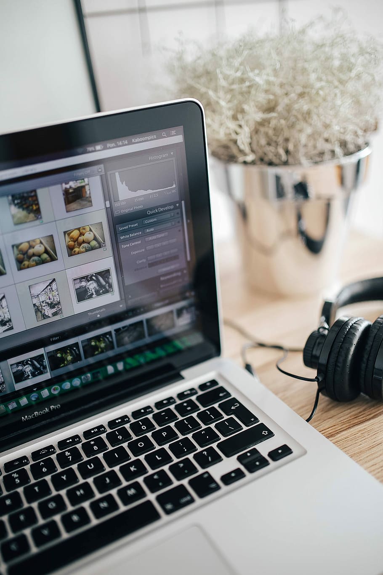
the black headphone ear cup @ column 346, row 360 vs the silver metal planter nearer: the black headphone ear cup
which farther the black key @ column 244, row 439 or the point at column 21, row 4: the point at column 21, row 4
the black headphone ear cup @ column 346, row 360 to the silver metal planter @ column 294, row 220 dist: 17.8 centimeters
